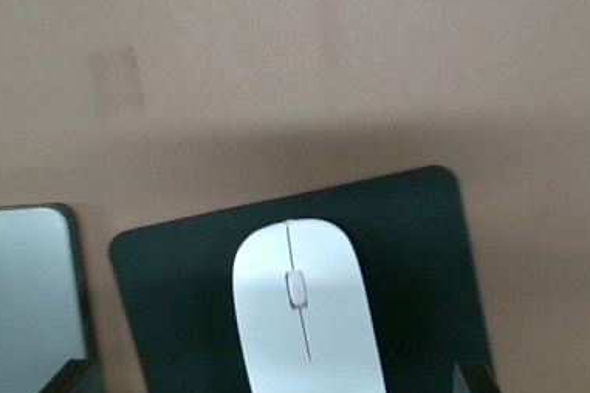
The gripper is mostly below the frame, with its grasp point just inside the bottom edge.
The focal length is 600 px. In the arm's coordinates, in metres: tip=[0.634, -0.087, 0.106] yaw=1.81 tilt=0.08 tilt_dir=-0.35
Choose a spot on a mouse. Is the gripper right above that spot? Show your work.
Mouse: pixel (299, 290)
Spot straight below the gripper: (304, 251)
Error right in the picture ~ -0.002 m
Error up in the picture ~ -0.017 m
Picture right, in the arm's axes = (cos(yaw), sin(yaw)) = (cos(1.81), sin(1.81)) = (-0.237, 0.972)
Picture up, in the arm's axes = (-sin(yaw), cos(yaw)) = (-0.972, -0.237)
Move = error right * picture right + error up * picture up = -0.002 * (-0.237, 0.972) + (-0.017) * (-0.972, -0.237) = (0.017, 0.002) m
New position = tip + move = (0.634, -0.087) + (0.017, 0.002) = (0.651, -0.085) m
Length of the move = sqrt(0.017**2 + 0.002**2) = 0.017 m
Lined up (within 0.02 m)? 0.017 < 0.02, so yes
